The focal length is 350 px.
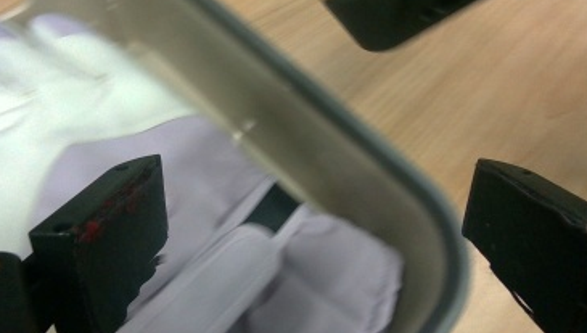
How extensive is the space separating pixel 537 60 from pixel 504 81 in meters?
0.046

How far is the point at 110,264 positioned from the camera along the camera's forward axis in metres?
0.065

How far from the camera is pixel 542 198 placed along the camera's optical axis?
0.238 feet

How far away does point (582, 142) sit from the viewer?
0.272m

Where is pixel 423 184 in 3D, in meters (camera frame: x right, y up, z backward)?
(0.054, -0.007, -0.146)

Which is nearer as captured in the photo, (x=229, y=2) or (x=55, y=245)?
(x=55, y=245)

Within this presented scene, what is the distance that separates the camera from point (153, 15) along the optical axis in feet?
0.674

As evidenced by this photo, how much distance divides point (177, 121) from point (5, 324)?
121 mm

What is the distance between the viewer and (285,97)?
0.169 meters

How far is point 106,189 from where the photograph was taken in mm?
69

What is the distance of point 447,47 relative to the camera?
0.961 ft

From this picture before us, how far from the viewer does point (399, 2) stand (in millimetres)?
92

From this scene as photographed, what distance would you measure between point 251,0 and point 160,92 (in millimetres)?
163

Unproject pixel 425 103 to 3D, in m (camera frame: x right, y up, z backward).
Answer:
(0.100, 0.048, -0.267)

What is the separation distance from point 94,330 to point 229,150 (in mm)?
104

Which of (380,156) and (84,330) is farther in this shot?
(380,156)

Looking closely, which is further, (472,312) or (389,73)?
(389,73)

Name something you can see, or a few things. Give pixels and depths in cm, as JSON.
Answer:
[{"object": "glove", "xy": [61, 131], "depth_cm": 13.5}]
